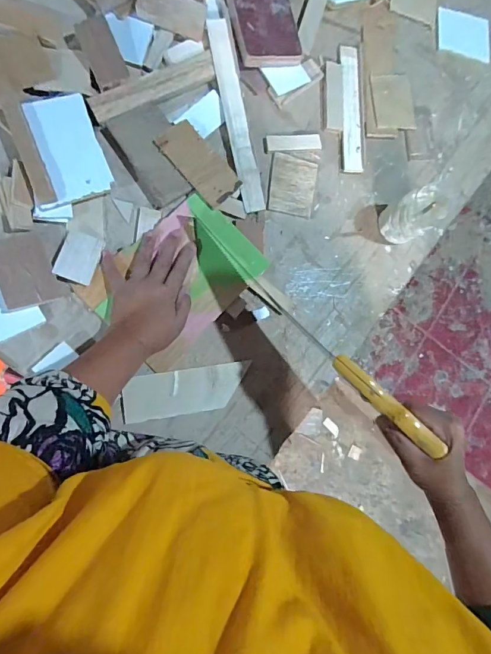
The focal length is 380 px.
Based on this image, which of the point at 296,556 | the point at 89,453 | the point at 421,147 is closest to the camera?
the point at 296,556

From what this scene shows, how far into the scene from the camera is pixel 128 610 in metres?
0.163

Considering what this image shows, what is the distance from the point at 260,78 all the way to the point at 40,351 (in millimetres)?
501

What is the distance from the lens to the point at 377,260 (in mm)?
603

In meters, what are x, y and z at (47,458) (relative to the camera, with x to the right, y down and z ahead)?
(-0.155, 0.103, 0.299)

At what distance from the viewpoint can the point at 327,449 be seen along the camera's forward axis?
4.190ft

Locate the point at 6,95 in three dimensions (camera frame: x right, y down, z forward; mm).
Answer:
(-296, -286, 479)

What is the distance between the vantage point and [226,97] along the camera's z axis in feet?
1.787

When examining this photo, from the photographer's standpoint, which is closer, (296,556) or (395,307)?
(296,556)

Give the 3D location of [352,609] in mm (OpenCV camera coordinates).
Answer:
(58, 153, 202)

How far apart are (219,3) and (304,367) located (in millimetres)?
552

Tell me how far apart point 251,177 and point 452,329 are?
102.3cm

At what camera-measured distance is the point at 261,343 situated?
55.4cm

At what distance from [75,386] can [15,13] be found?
0.502 metres

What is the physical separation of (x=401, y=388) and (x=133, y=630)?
3.941ft

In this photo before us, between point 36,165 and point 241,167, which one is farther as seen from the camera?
point 241,167

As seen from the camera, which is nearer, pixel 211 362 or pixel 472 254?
pixel 211 362

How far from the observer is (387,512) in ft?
4.234

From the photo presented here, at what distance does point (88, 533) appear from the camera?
0.196 meters

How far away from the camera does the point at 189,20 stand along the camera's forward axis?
53.7 centimetres

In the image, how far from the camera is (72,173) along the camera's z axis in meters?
0.492

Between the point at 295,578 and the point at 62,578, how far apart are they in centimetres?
13.2

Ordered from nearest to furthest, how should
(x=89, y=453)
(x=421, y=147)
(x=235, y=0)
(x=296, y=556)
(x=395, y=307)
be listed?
(x=296, y=556), (x=89, y=453), (x=235, y=0), (x=421, y=147), (x=395, y=307)
